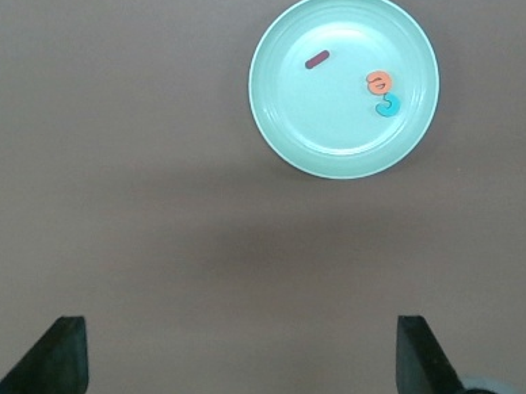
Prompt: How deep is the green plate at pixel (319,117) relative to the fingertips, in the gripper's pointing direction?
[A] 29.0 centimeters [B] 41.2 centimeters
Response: B

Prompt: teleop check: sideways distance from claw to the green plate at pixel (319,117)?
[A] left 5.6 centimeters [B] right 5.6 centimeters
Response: B

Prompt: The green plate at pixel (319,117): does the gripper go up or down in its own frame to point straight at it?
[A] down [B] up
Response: B

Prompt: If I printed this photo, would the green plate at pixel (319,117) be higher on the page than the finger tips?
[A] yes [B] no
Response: A

